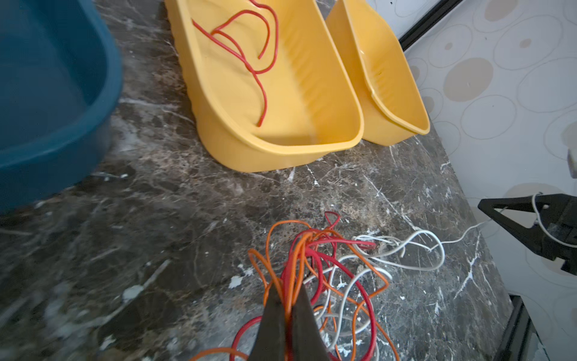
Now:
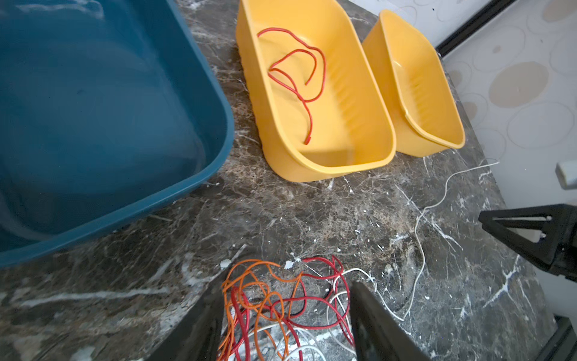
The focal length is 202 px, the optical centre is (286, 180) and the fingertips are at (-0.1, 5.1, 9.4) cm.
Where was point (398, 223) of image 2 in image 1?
[368, 217]
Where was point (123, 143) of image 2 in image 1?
out of view
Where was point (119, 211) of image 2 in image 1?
out of view
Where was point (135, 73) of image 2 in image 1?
out of view
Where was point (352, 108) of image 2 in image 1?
[314, 87]
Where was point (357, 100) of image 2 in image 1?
[319, 77]
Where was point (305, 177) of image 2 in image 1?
[257, 164]
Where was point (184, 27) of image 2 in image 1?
out of view
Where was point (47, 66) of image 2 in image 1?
out of view
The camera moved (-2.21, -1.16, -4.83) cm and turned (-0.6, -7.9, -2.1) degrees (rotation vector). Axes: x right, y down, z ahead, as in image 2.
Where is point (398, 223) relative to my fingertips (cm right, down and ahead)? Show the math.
In image 1: (368, 217)
Lens distortion: small
Without the rotation = (368, 217) rotated by (0.6, 7.9, 2.1) degrees = (401, 221)
Disparity in x = 401 - 398 = 3 px, too small to triangulate
Depth ≈ 29.8 cm
Right of the camera ≈ 16.5 cm
Down from the camera ≈ 6.0 cm
From the fingertips = (right, down, depth) - fingertips = (16.5, 6.0, 29.8) - (-0.1, 5.1, 9.4) = (16.6, 0.9, 20.4) cm
Would closing now pinch that exact spot? no
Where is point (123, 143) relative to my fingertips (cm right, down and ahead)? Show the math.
In image 1: out of view, so can't triangulate
Depth ≈ 17.1 cm
Right of the camera ≈ -13.8 cm
Down from the camera ≈ -2.9 cm
From the fingertips = (right, down, depth) - fingertips = (-13.8, -2.9, 17.1) - (-0.1, 5.1, 9.4) = (-13.7, -8.0, 7.7) cm
Would closing now pinch that exact spot? no
